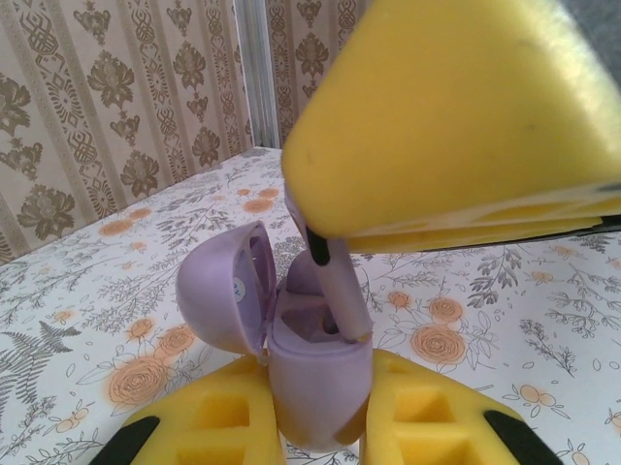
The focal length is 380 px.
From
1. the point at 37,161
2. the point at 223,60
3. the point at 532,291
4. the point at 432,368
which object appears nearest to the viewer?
the point at 432,368

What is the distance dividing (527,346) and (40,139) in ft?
1.832

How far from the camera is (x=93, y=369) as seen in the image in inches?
11.05

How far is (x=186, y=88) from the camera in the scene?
2.041 ft

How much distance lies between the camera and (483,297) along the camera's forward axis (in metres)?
0.324

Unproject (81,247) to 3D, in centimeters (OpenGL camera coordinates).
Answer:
(-27.3, -1.7, -44.1)

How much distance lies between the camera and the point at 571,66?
3.3 cm

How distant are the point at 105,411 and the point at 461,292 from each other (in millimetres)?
289

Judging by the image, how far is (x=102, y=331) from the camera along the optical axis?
315mm

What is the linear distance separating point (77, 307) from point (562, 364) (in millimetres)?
400

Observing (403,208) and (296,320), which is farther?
(296,320)

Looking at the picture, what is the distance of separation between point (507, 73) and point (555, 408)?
26.8cm

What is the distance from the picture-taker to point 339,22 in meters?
0.619

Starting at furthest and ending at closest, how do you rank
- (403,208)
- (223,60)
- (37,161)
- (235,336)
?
(223,60) → (37,161) → (235,336) → (403,208)

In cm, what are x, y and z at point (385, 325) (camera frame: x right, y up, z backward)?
(5.8, -7.4, -30.4)

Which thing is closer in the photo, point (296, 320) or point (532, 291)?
point (296, 320)

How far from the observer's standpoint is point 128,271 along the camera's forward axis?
391mm

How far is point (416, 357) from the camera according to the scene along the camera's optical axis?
273 millimetres

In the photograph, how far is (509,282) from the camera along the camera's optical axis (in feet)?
1.117

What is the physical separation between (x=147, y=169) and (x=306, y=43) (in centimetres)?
35.0

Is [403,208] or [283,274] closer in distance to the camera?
[403,208]

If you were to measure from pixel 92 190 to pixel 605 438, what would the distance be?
59.5 cm

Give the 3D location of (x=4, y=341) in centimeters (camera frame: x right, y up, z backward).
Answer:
(-25.8, -9.0, -31.2)
